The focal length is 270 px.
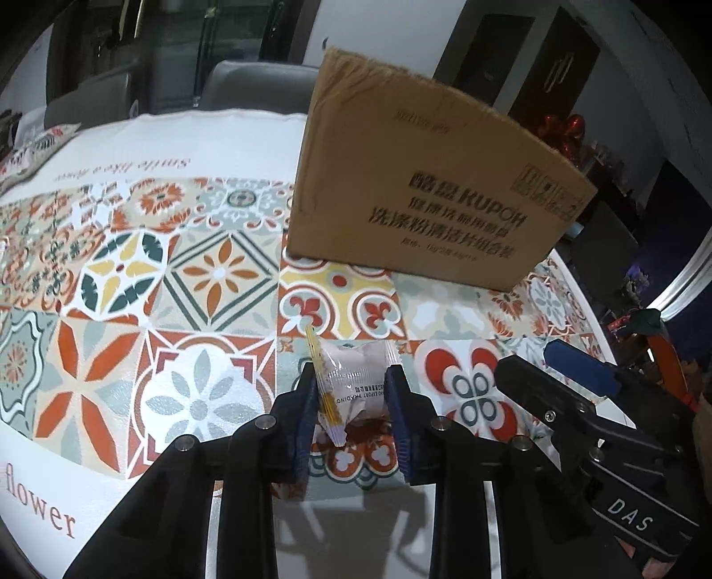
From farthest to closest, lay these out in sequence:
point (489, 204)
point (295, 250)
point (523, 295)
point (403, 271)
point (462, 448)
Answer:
point (523, 295) → point (403, 271) → point (295, 250) → point (489, 204) → point (462, 448)

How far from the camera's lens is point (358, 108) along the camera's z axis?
0.116 meters

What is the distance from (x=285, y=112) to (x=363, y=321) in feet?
1.685

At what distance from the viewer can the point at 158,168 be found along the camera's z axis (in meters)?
0.245

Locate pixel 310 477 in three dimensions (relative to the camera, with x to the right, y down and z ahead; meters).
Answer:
(-0.022, 0.092, 0.122)

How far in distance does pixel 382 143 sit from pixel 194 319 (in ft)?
0.517

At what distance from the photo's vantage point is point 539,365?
21.6 cm

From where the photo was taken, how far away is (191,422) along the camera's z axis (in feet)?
0.395

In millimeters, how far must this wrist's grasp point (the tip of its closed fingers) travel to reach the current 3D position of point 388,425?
48

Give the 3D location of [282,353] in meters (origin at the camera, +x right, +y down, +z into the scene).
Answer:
(-0.043, 0.031, 0.161)

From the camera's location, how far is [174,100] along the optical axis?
34.93 inches

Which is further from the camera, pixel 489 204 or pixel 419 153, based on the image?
pixel 489 204

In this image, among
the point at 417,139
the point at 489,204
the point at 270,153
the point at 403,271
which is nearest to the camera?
the point at 417,139

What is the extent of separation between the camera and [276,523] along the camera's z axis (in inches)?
4.00

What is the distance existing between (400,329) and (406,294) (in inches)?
1.44

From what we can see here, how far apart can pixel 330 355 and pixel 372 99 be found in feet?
0.430

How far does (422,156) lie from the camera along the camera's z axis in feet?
0.463

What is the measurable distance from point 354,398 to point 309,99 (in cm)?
59.2

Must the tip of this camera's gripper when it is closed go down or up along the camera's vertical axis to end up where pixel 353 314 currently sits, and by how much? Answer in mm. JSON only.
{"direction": "up", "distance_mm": 27}

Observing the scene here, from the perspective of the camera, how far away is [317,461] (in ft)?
0.421

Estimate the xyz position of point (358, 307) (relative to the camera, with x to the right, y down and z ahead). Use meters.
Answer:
(0.004, 0.003, 0.199)

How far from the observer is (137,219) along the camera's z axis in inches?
7.50

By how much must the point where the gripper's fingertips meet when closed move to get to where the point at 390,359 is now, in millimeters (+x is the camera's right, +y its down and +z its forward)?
(20, -5, 8)

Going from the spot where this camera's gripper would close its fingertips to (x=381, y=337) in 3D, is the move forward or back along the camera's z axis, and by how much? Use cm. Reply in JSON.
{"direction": "forward", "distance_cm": 5.8}

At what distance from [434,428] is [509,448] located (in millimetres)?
25

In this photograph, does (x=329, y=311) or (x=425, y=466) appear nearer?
(x=425, y=466)

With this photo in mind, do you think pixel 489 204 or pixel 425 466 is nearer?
pixel 425 466
